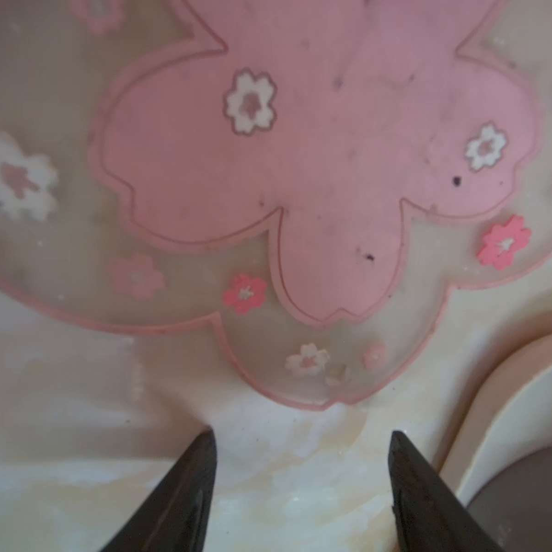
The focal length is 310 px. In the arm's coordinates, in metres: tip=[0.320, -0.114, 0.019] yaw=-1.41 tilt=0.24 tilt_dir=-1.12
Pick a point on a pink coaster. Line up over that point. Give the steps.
Pink coaster: pixel (330, 152)
Spot straight below the gripper: (298, 427)
Gap right in the picture ~ 0.008 m
Gap up in the picture ~ 0.079 m
Picture right, in the arm's axes = (cos(yaw), sin(yaw)) = (cos(-1.41), sin(-1.41)) = (0.160, -0.987)
Picture up, in the arm's axes = (-sin(yaw), cos(yaw)) = (0.987, 0.160)
Move = gap right * picture right + gap up * picture up = 0.008 * (0.160, -0.987) + 0.079 * (0.987, 0.160) = (0.079, 0.005) m
Goal = tip + move = (0.320, -0.114) + (0.079, 0.005) = (0.399, -0.109) m
Length of the move = sqrt(0.079**2 + 0.005**2) = 0.079 m
Lined up to begin with (within 0.02 m)? 0.079 >= 0.02, so no
